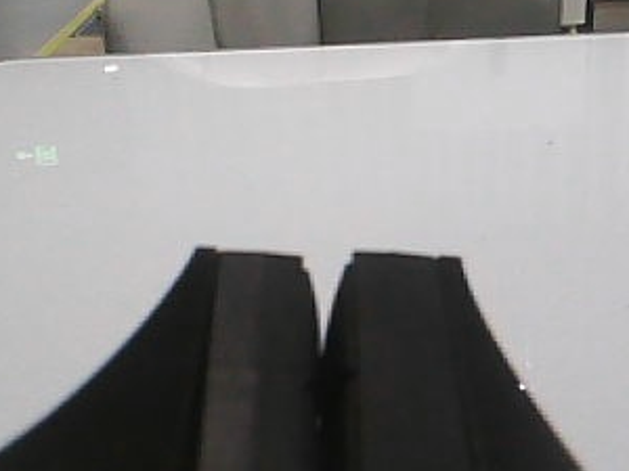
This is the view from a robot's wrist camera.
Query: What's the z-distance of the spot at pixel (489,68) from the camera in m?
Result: About 0.824 m.
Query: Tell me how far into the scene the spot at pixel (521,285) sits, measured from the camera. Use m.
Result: About 0.523 m.
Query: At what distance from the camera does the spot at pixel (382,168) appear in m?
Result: About 0.662 m.
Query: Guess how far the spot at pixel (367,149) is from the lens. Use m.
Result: About 0.691 m.
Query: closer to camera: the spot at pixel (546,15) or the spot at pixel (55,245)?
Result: The spot at pixel (55,245).
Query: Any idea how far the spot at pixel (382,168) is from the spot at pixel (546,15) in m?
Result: About 0.493 m.
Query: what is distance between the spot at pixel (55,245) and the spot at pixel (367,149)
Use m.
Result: About 0.216 m.
